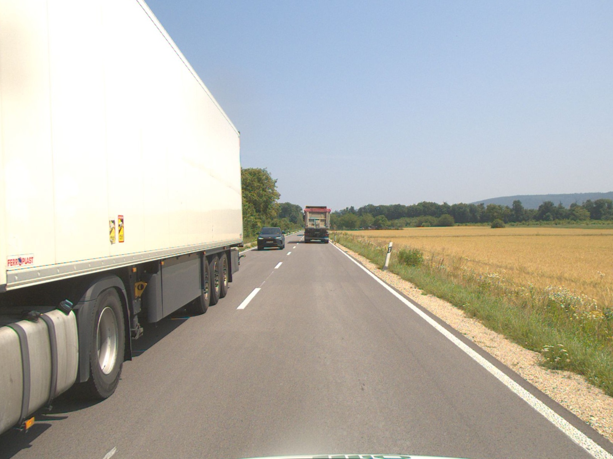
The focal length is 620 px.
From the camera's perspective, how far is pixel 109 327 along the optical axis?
5569 mm

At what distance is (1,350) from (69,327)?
2.67 feet

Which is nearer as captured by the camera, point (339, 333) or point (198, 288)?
point (339, 333)

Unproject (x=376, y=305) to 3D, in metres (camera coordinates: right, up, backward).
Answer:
(1.42, -1.46, -12.42)

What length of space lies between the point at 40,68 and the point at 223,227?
8618mm

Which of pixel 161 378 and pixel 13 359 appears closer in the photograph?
pixel 13 359

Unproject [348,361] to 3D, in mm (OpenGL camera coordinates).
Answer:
(483, -1451, -7124)

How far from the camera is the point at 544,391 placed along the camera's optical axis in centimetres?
590

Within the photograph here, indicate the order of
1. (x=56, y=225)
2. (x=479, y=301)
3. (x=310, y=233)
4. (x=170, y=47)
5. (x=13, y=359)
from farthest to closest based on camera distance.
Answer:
(x=310, y=233) → (x=479, y=301) → (x=170, y=47) → (x=56, y=225) → (x=13, y=359)

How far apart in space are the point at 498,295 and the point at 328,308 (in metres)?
3.85

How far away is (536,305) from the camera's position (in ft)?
38.8

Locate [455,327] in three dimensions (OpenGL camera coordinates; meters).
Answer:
(2.34, -1.47, -9.65)

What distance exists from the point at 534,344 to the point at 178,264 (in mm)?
5110

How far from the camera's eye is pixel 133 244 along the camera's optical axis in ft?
20.7

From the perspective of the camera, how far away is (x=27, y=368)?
4055mm

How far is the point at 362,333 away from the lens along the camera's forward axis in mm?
9037

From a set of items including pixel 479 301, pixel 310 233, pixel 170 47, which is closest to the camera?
pixel 170 47

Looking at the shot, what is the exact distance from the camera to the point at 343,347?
7991 millimetres

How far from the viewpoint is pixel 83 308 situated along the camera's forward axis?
507 cm

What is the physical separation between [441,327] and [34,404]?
676 cm

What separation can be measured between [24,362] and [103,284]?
2321 millimetres

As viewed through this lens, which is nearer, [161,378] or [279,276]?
[161,378]

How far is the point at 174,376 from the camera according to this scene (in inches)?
255
